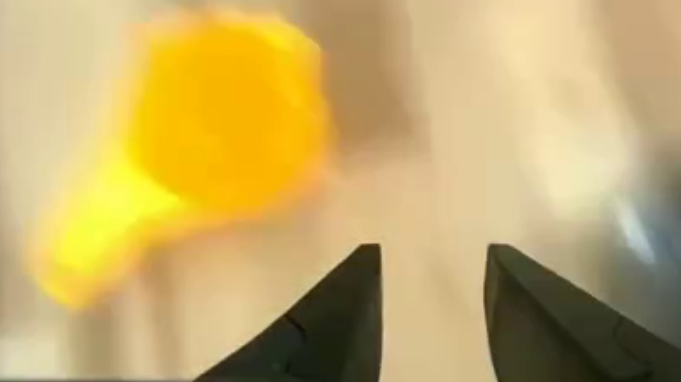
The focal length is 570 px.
Along the gripper's pointing direction, the orange measuring cup located at column 212, row 151 lies ahead of the fingertips by 6 in.
The lateral move that lines the hand up with the orange measuring cup located at column 212, row 151 is 3 in to the left.
